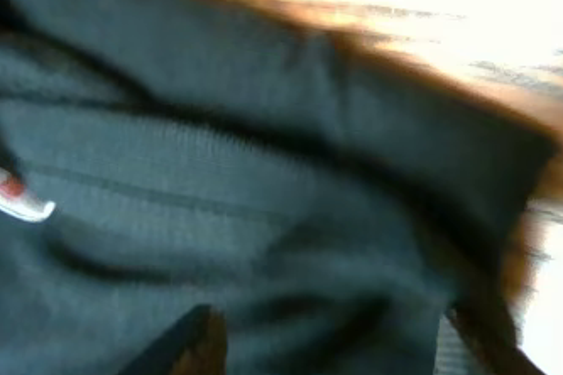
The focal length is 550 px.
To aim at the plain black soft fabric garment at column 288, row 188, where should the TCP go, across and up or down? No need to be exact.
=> 9 millimeters to the left, then 11 millimeters up.
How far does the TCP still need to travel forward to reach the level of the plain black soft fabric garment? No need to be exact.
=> About 32 millimeters.
